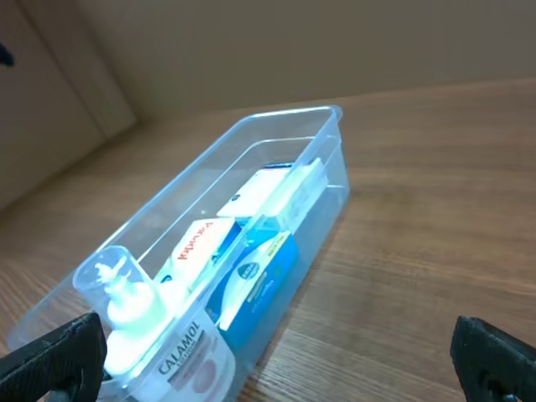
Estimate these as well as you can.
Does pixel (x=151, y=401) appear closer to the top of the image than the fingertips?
no

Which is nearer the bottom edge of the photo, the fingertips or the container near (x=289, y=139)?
the fingertips

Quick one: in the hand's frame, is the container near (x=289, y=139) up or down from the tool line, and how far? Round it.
0.04 m down

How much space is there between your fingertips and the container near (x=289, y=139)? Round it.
approximately 0.34 m

